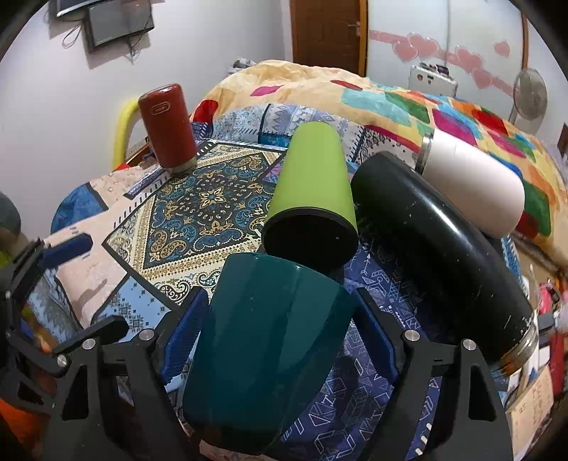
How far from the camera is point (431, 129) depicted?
1.350ft

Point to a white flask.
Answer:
(472, 184)

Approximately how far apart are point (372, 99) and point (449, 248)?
48.6cm

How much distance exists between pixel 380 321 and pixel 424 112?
0.66 metres

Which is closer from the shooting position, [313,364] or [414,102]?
[313,364]

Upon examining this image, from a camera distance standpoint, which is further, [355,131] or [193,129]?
[193,129]

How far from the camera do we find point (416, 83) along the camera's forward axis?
1.02m

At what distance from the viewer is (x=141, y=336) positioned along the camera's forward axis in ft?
0.22

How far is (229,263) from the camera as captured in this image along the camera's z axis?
0.10 m

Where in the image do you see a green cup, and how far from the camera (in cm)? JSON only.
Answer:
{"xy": [312, 181], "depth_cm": 13.9}

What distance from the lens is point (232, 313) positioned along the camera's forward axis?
0.08m

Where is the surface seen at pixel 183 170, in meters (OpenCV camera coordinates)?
(-0.129, -0.089, 0.272)

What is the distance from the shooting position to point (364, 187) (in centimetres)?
16.3

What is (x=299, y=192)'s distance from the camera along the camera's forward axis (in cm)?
13.2

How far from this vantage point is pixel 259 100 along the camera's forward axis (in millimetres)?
485

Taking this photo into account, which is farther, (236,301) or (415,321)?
(415,321)

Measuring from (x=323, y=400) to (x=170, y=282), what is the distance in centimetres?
14.7

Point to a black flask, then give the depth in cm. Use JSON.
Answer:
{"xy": [440, 255], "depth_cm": 11.3}

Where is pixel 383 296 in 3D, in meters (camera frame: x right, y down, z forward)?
(0.079, 0.046, 0.147)

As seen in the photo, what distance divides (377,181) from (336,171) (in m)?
0.03
